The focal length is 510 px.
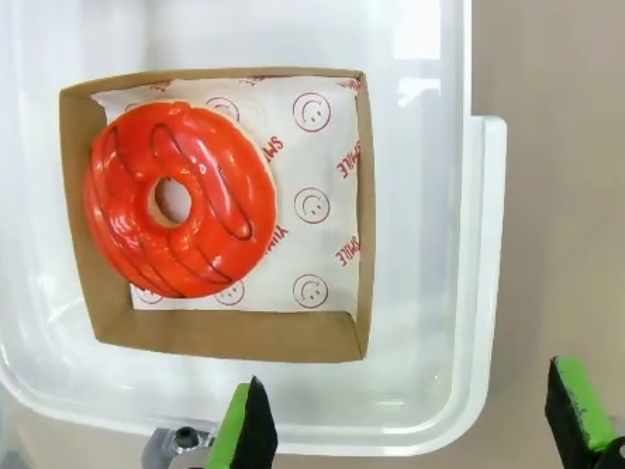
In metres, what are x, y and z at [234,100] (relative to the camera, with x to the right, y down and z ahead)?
(-0.036, -0.060, 0.222)

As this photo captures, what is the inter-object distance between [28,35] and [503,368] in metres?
0.320

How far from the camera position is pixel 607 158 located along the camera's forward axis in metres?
0.224

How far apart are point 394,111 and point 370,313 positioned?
9.1cm

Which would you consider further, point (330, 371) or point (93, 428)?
point (93, 428)

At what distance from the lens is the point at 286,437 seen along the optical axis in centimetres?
26.7

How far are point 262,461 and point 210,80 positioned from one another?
15.6 centimetres

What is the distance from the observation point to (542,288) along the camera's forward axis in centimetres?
24.9

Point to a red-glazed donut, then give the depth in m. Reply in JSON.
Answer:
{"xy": [179, 199], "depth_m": 0.232}

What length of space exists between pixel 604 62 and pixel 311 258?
0.572ft

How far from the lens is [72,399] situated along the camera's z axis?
0.294 meters

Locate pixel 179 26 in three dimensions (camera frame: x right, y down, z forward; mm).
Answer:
(-63, -96, 219)

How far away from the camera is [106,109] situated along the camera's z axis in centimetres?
23.2

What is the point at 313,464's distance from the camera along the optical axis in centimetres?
30.5

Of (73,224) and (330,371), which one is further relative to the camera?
(330,371)

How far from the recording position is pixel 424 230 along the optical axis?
0.234m

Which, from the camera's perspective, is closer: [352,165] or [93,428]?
[352,165]

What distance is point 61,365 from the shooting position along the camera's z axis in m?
0.299
